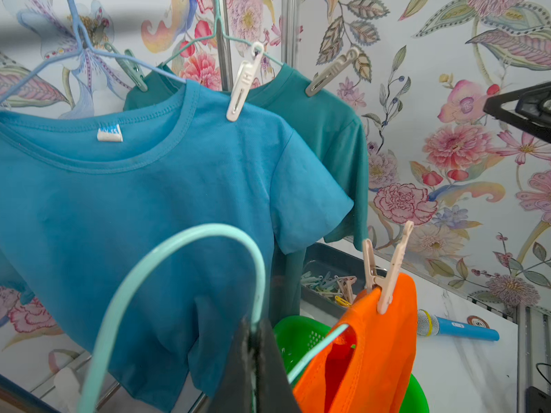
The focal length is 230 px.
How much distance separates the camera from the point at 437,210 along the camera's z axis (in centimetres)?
67.6

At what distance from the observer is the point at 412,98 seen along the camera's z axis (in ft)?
1.964

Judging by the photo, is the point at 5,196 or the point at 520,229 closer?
the point at 5,196

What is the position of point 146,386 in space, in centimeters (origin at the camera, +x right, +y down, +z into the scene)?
(-25.6, 33.3, 44.3)

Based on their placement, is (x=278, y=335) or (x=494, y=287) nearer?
(x=278, y=335)

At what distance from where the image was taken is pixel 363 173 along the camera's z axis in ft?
1.115

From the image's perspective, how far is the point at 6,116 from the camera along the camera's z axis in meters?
0.204

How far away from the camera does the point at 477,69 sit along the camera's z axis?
50.9cm

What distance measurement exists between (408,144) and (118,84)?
69.5 cm

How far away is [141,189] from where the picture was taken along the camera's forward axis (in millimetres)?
273

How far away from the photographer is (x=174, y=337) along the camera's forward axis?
0.440 metres

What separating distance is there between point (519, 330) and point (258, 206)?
0.699m

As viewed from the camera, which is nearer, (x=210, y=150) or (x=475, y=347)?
(x=210, y=150)

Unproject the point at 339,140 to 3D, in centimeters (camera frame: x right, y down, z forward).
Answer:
(8.8, -8.7, 33.0)

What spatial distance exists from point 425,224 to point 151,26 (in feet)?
2.697

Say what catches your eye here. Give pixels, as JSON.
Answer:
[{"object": "pale mint hanger", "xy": [179, 236]}]

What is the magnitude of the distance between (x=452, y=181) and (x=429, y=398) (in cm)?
45.6

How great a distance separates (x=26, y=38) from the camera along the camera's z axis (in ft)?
0.994
